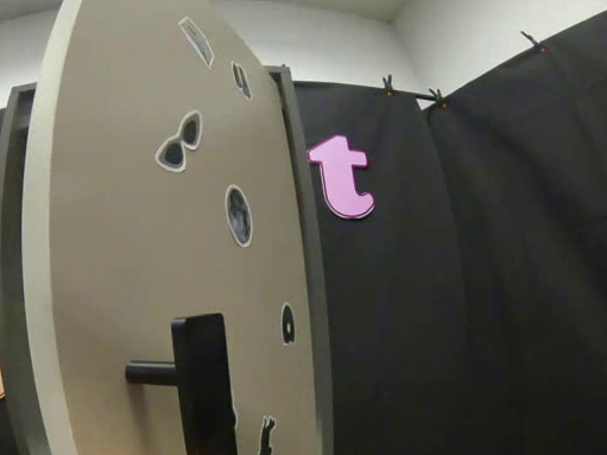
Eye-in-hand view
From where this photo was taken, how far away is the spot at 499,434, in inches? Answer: Approximately 40.9 inches.
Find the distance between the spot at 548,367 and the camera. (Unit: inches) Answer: Close to 38.2 inches.
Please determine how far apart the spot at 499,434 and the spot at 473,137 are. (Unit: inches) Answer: roughly 46.4 inches
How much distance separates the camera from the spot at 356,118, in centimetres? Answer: Around 131.1 centimetres.
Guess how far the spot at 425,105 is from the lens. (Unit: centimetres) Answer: That's 148.4 centimetres.
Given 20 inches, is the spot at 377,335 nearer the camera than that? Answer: no
